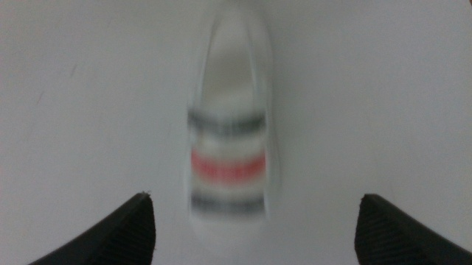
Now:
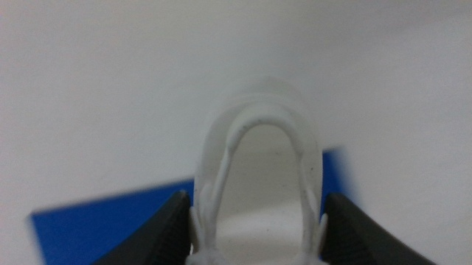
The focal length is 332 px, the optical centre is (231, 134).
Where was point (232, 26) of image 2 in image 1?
out of view
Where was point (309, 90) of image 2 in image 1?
out of view
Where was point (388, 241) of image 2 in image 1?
on the gripper
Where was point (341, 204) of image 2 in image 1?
on the gripper
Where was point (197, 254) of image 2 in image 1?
moved
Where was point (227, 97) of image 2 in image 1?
out of view
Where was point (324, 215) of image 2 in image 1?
on the gripper
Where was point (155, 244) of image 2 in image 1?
on the gripper
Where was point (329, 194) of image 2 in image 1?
on the gripper
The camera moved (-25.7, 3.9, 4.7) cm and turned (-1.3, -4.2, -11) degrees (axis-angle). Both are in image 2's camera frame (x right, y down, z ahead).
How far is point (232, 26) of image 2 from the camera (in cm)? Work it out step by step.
Same point in image 1: out of view, so can't triangulate
Estimated depth ≈ 19.2 cm
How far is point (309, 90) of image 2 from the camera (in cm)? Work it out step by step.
Same point in image 1: out of view, so can't triangulate
Estimated depth ≈ 18.8 cm
